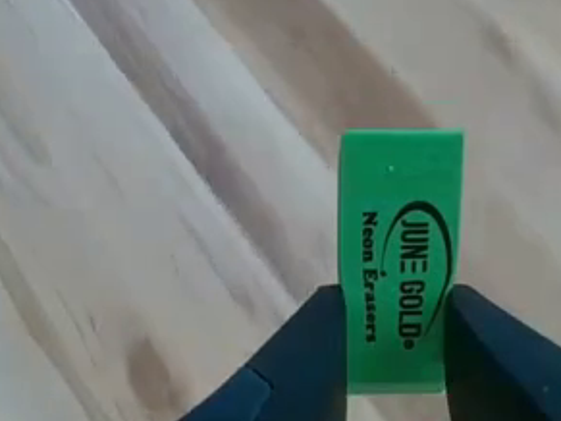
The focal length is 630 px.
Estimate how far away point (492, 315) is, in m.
0.09
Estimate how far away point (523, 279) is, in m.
0.23
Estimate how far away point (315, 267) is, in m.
0.25
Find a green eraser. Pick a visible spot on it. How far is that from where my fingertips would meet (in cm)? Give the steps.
Where the fingertips would meet: pixel (403, 314), depth ≈ 10.9 cm
Green eraser: pixel (400, 165), depth ≈ 9.8 cm
Forward = object depth - fingertip depth = 9.8 - 10.9 = -1.1 cm
Right of the fingertips ≈ -0.2 cm
Down from the fingertips ≈ -2.5 cm
Straight-line distance = sqrt(forward^2 + right^2 + down^2) = sqrt((-1.1)^2 + (-0.2)^2 + (-2.5)^2) = 2.7 cm
